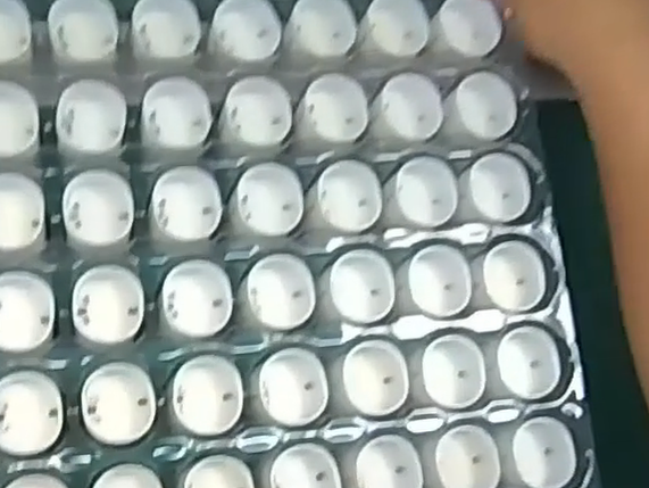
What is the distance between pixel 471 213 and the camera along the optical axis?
1.207ft

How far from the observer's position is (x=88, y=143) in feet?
1.06

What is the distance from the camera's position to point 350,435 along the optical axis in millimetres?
312

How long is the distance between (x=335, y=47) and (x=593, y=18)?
117 mm

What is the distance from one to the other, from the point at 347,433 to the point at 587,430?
107 millimetres

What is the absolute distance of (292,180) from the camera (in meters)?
0.34

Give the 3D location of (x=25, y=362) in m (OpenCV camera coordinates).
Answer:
(-0.117, 0.046, 0.283)

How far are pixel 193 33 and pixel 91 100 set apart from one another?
58mm

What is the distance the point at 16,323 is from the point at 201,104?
0.12 meters

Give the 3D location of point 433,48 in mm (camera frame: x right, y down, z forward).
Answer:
(48, -89, 389)

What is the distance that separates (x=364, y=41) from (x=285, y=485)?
207mm

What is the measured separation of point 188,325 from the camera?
0.32m

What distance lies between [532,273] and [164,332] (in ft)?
0.56

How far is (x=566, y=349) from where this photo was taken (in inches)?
13.93

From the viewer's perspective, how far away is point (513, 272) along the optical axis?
1.221 ft

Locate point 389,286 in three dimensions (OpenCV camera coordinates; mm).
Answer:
(27, 20, 344)

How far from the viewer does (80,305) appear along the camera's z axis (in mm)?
305

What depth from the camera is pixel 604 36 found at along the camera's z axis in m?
0.39
